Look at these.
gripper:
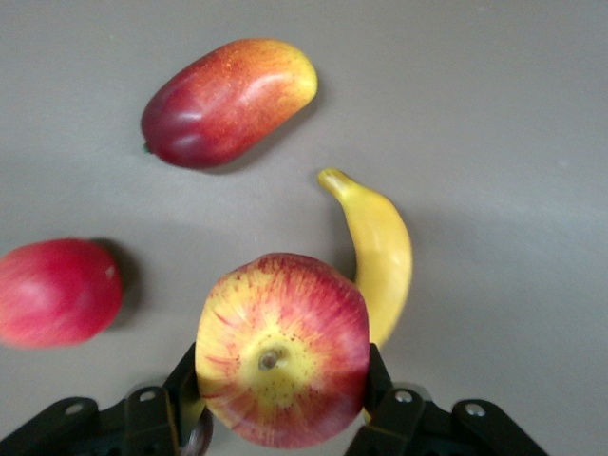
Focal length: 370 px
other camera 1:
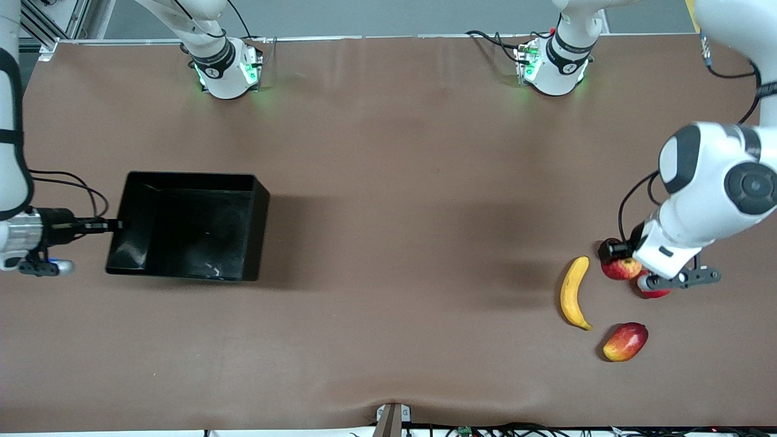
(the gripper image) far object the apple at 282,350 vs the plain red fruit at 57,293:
the plain red fruit
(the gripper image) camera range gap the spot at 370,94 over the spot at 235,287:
142 mm
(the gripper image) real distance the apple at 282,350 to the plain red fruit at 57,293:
175 mm
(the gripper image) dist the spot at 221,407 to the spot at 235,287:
42 mm
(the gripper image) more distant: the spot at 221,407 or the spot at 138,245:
the spot at 138,245
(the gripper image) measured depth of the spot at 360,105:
275 mm
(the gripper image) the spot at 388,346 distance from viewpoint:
290 mm
